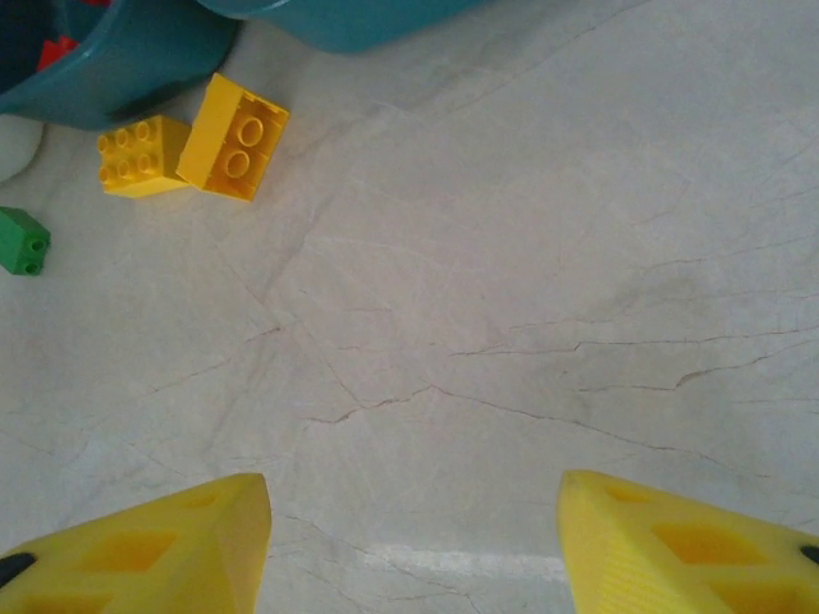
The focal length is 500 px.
| the yellow lego at (237, 127) lateral offset from jaws | 7.5cm to the left |
| fingertips to the green lego at (23, 237) | 33.1cm |
| the yellow lego at (237, 127) forward separation from the fingertips along the gripper's axis | 16.4cm |
